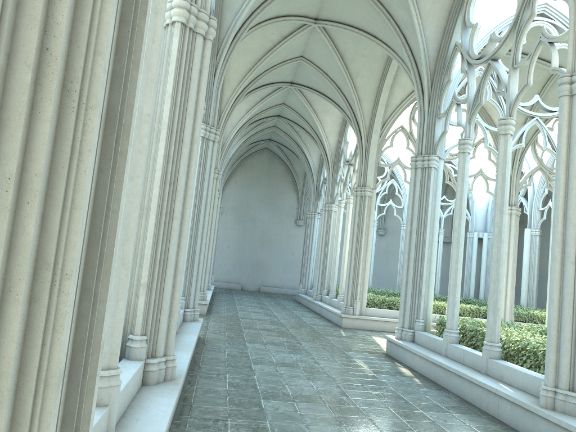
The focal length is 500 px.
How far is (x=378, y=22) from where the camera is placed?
35.9 ft

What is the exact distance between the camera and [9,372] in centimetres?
108

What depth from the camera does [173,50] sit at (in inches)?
190

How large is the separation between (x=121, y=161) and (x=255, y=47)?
12.6 m

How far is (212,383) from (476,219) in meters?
20.8

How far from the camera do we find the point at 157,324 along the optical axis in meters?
4.76

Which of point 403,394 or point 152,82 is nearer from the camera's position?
point 152,82

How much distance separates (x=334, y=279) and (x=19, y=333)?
1659 centimetres

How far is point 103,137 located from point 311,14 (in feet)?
38.4

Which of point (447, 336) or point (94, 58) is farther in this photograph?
point (447, 336)

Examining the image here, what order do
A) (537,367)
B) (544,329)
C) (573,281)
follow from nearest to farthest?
(573,281)
(537,367)
(544,329)

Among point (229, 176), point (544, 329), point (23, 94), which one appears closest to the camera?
point (23, 94)

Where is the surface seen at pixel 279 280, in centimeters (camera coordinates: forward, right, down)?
(2693, -44, 351)

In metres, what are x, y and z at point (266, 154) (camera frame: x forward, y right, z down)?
(27.41, -1.19, -3.35)

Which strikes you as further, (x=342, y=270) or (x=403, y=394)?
(x=342, y=270)

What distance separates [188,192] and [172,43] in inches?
57.2

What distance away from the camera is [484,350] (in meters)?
7.04

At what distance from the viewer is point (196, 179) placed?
9351mm

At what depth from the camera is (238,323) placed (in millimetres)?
12606

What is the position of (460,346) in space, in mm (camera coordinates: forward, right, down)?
(8012, 2778, 2091)

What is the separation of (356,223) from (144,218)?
1043 cm

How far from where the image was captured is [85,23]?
1206mm

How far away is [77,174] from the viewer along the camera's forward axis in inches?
47.3
